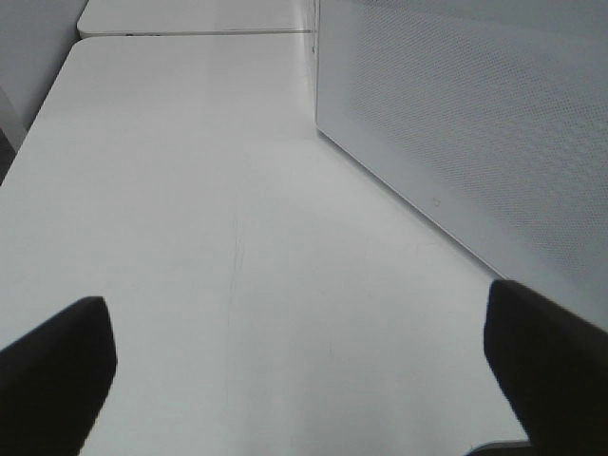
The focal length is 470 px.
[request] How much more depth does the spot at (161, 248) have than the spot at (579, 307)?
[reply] About 98 mm.
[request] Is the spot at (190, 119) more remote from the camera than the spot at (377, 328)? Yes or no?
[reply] Yes
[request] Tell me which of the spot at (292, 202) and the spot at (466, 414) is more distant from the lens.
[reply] The spot at (292, 202) is further away.
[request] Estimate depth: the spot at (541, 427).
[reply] Looks like 100 mm.
